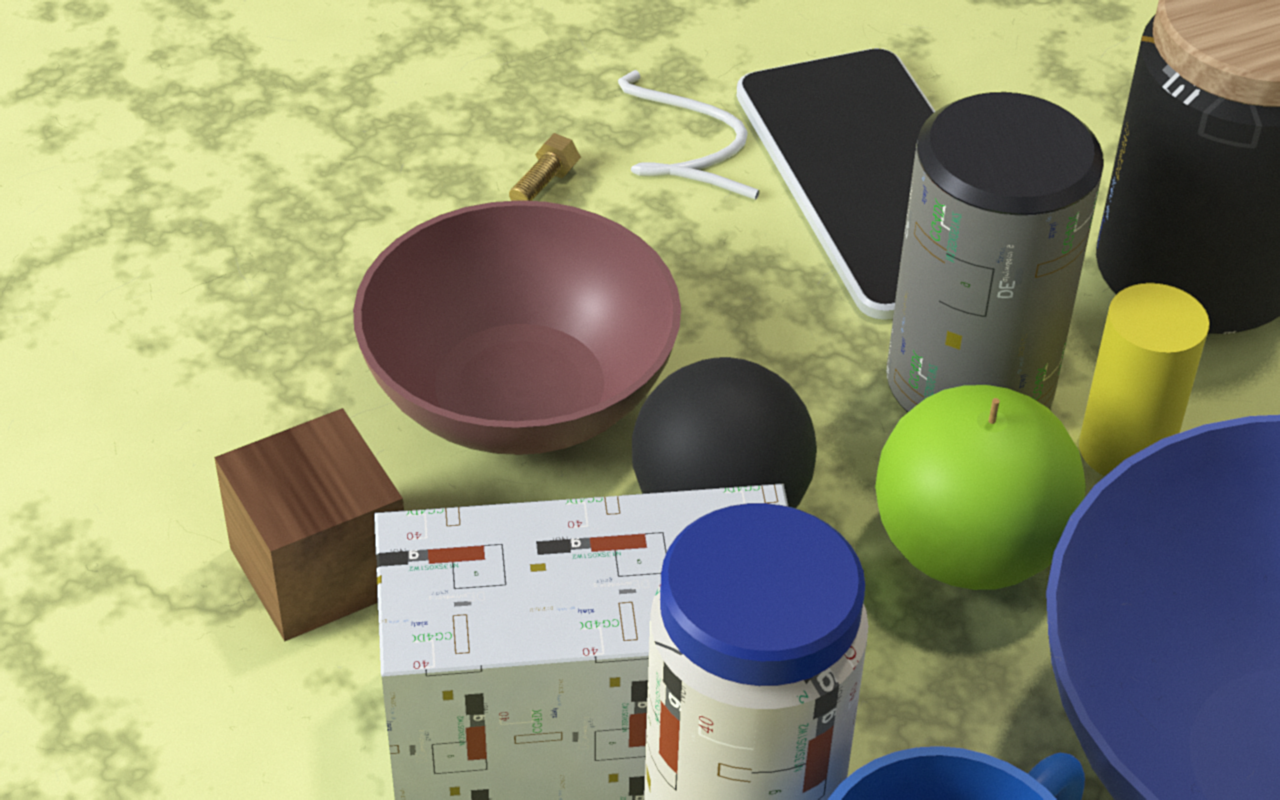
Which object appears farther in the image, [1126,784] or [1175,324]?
[1175,324]

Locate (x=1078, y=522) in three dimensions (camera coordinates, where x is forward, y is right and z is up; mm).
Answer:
(746, 144, -40)

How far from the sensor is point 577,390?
0.878 m

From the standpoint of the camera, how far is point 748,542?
2.066 ft

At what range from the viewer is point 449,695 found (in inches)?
27.46

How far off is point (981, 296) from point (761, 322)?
124 mm

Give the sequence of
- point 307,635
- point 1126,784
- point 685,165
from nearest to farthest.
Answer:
point 1126,784 < point 307,635 < point 685,165

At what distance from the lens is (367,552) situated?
0.787 metres

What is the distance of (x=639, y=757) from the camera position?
0.732 m

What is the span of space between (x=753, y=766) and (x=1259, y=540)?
0.253m

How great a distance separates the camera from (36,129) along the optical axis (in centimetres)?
98.8

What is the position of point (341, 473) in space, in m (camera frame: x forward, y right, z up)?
(0.785, -0.103, -0.025)

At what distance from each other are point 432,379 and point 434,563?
0.173 m

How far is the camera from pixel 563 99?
1008mm

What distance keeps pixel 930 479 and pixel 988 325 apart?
0.244 ft

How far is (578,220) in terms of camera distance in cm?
89.0
